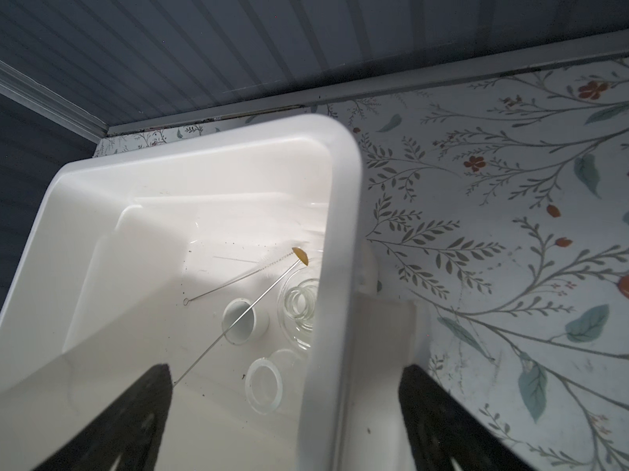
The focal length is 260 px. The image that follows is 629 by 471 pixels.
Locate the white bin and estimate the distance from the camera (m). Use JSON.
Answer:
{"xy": [344, 204], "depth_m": 0.105}

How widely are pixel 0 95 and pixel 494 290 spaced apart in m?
0.91

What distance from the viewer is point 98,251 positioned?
0.28 m

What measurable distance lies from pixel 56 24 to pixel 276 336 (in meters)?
0.54

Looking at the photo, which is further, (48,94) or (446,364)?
(48,94)

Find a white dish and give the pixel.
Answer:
(240, 322)

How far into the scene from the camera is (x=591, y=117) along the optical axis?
23.0 centimetres

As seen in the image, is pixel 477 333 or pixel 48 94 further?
pixel 48 94

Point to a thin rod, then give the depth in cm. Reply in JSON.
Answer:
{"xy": [205, 352], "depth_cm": 32.3}

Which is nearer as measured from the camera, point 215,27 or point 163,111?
point 215,27

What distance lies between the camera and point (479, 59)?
11.32 inches

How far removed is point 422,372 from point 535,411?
17.1 centimetres

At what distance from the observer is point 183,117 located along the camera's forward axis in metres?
0.49

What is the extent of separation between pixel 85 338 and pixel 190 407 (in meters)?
0.14

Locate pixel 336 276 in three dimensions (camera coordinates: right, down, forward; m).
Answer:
(0.007, 0.014, 0.100)

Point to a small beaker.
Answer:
(264, 385)

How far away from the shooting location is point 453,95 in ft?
0.91

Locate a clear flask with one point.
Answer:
[300,303]

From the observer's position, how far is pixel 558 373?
7.94 inches

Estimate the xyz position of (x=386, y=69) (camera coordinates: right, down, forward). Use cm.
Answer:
(8.6, -19.2, 33.2)

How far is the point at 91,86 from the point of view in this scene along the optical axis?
0.49 metres

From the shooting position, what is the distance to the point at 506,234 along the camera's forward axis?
23.3 centimetres
